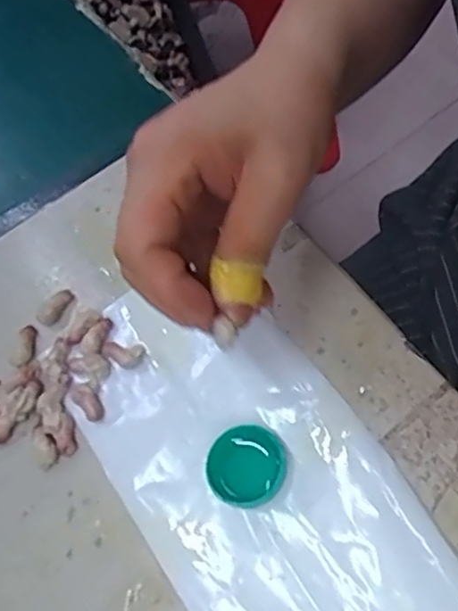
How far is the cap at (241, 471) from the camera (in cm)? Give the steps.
Endpoints: (246, 424), (246, 508)
Physical size ≈ 3.5 cm
Size in the image = 508 − 424 = 84 px
Focal length ≈ 640 px
Depth = focal length × physical size / size in the image = 640 × 3.5 / 84 = 26.7 cm
